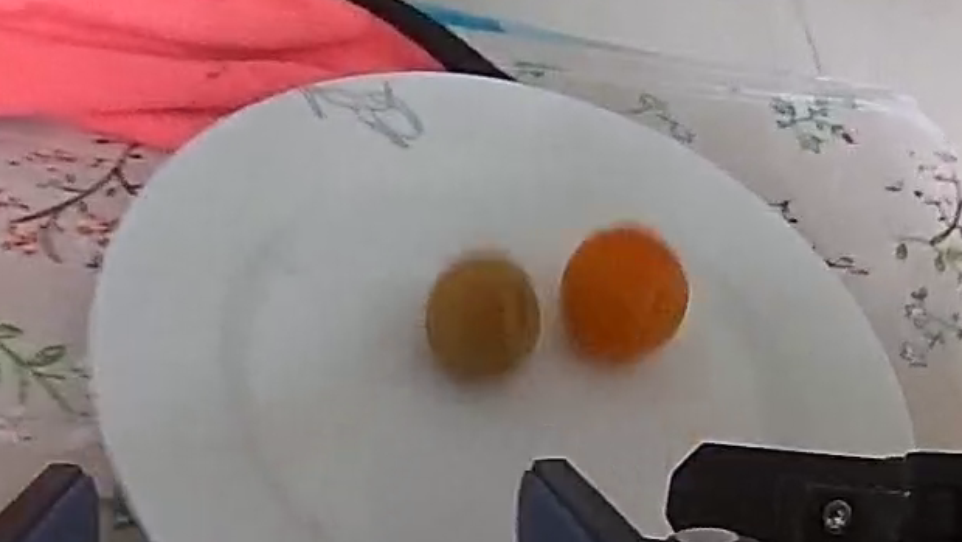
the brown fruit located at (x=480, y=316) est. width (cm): 2.7
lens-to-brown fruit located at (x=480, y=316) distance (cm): 26.5
